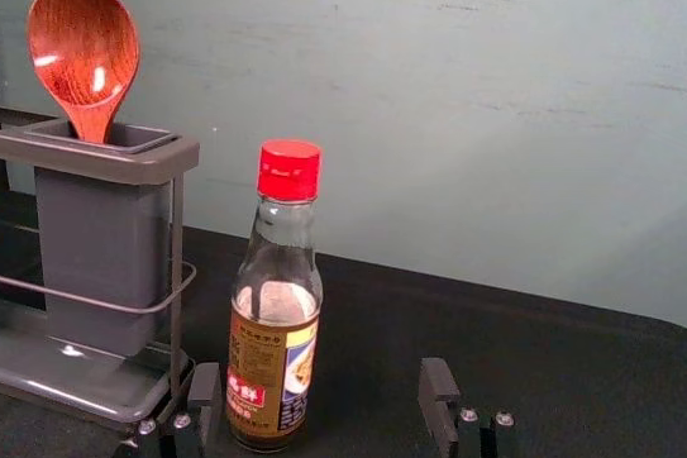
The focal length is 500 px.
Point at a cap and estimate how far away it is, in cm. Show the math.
Pixel: (290, 168)
Endpoints: (286, 203), (291, 140)
Size in pixels = sqrt((291 - 286)**2 + (203 - 140)**2) = 63 px
Actual size ~ 3.1 cm
Distance = focal length * actual size / size in pixels = 500 * 3.1 / 63 = 24.6 cm
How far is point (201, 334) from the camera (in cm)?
38.7
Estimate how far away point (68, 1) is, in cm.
26.8
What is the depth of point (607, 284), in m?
0.783
